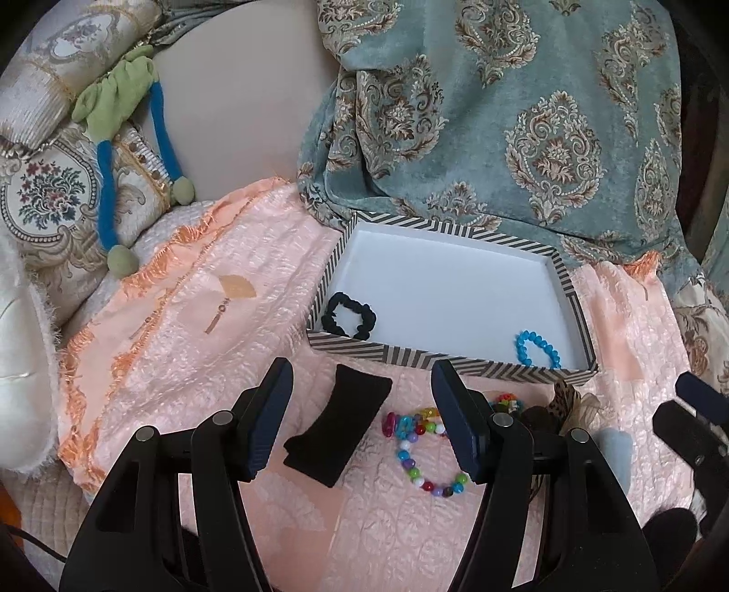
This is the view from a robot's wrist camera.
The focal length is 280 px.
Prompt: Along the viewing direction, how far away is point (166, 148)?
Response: around 20.4 in

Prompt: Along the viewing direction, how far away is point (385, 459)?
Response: around 8.2 in

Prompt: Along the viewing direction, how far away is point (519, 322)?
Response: around 12.3 in

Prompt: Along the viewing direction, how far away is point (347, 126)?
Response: around 16.0 in

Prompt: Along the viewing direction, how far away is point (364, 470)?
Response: around 8.0 in

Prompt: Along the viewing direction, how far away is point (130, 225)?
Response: around 17.6 in

